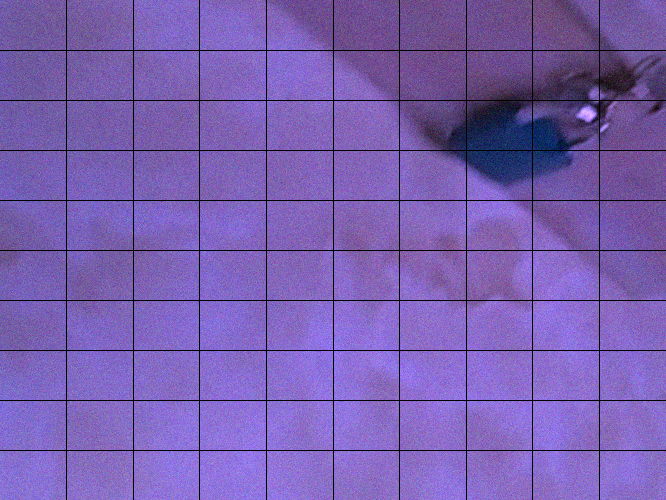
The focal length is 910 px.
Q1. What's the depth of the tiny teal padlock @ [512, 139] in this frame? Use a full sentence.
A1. The z-distance from the camera to the tiny teal padlock @ [512, 139] is 233 millimeters.

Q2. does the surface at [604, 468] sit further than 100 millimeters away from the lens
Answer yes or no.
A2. yes

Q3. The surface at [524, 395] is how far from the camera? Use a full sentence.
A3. Measured from the camera, the surface at [524, 395] is 277 millimeters away.

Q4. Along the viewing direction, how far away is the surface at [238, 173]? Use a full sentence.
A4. The image puts the surface at [238, 173] at a depth of 216 millimeters.

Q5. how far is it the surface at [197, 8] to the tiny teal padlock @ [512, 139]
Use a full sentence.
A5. The tiny teal padlock @ [512, 139] lies at a distance from the surface at [197, 8] of about 86 millimeters.

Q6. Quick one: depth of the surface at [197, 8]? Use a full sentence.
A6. The camera is separated from the surface at [197, 8] by 214 millimeters.

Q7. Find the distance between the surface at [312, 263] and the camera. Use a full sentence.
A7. From the viewpoint of this photo, the surface at [312, 263] is 228 millimeters away.

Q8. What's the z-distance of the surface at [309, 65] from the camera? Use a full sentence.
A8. Relative to the camera, the surface at [309, 65] sits at a depth of 236 millimeters.

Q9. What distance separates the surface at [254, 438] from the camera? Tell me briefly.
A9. The surface at [254, 438] is at a depth of 210 millimeters.

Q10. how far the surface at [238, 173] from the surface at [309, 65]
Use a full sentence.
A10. Measured point to point, the surface at [238, 173] and the surface at [309, 65] are 39 millimeters apart.

